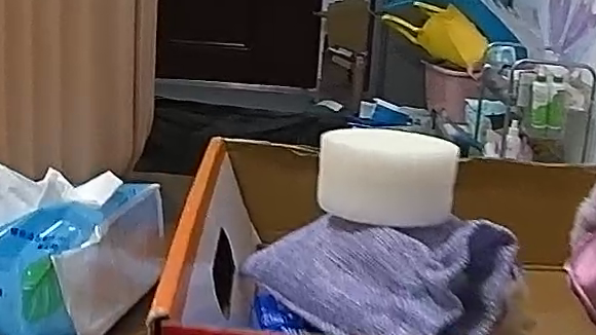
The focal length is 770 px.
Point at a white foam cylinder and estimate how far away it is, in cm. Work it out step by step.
Pixel: (389, 174)
Edge pixels: (317, 171), (455, 184)
Apparent span = sqrt((455 - 317)^2 + (184 - 171)^2) = 139 px
True span ≈ 5.9 cm
Distance from the camera = focal length * true span / apparent span = 770 * 5.9 / 139 = 32.7 cm
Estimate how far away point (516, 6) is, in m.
2.75
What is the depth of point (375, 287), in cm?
29.0
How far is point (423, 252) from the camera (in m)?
0.29
